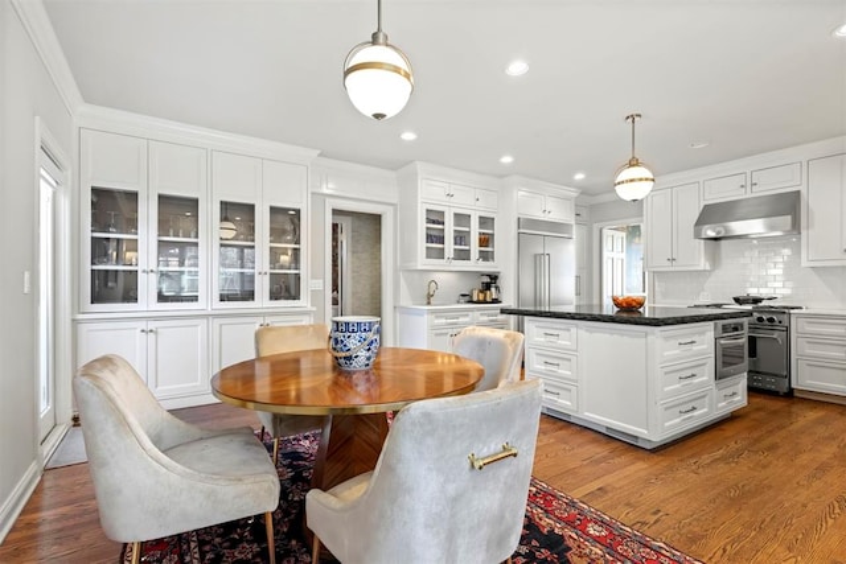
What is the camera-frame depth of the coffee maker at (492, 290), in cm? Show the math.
Edges: (490, 273), (490, 303)
Actual span across the line of sight: about 39.5 cm
Span in the image = 303 - 273 = 30 px
Focal length: about 410 px
Depth = focal length * actual span / span in the image = 410 * 39.5 / 30 = 539.8 cm
